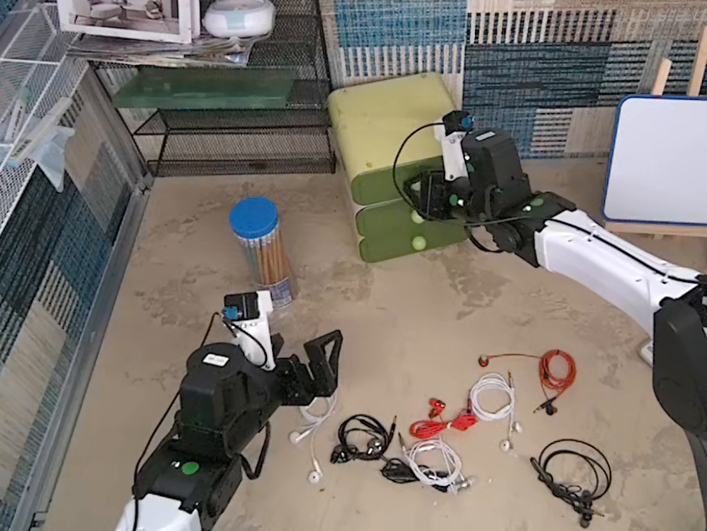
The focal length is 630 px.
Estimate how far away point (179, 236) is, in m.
1.14
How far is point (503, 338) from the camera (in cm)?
100.0
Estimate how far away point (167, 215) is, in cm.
115.9
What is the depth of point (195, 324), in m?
1.01
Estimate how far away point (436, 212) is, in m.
0.85
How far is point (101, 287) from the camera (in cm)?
112.3
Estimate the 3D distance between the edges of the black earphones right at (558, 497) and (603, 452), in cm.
9.3
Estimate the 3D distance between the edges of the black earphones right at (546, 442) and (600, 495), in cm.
9.5
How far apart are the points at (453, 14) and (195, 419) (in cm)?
72.9
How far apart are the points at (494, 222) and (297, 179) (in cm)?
57.7
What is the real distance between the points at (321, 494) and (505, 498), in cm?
24.7
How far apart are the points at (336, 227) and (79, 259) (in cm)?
43.5
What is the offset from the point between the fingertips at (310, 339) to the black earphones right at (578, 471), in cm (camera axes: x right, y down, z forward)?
36.0, 18.9, 4.1
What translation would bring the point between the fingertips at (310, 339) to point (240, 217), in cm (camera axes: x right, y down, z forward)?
-11.2, -16.0, 7.2
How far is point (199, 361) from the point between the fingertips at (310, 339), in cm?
21.4
